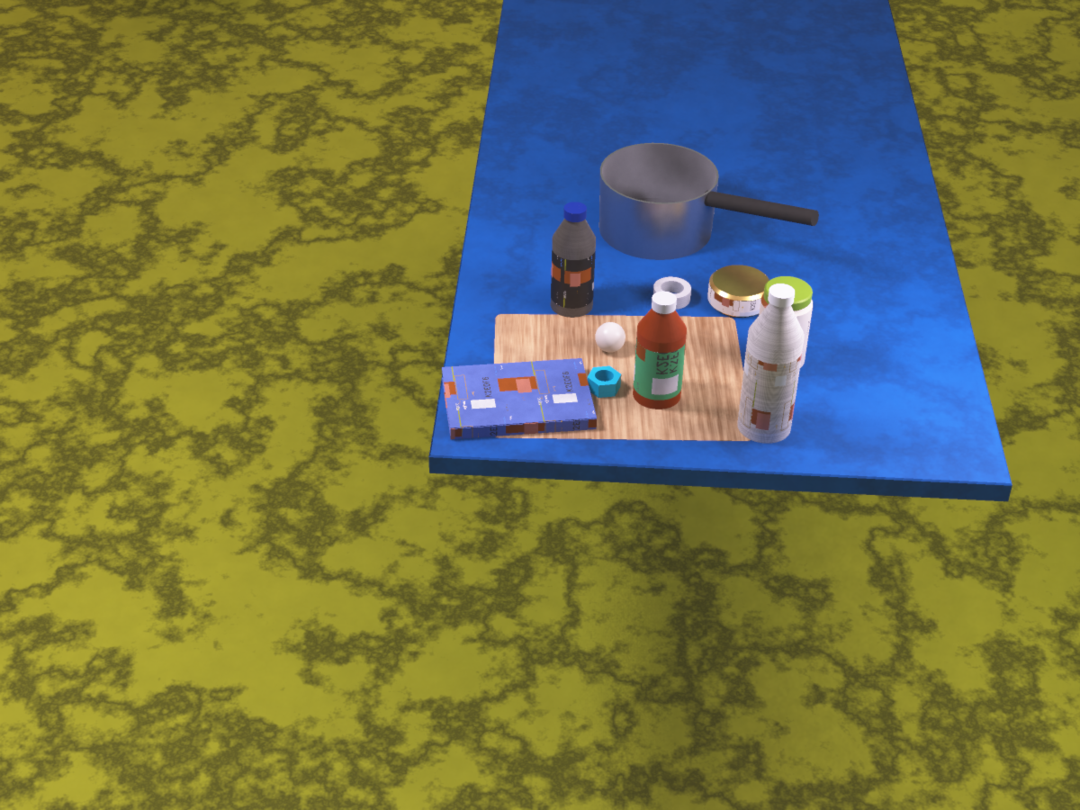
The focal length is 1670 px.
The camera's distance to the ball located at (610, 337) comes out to 7ft.
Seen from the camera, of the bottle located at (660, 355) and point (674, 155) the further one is point (674, 155).
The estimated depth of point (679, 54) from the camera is 9ft.
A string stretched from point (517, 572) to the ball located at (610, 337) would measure 3ft.
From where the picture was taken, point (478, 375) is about 7ft away.
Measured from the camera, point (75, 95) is 14ft away.
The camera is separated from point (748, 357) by 7ft.
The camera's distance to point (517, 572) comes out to 10ft.
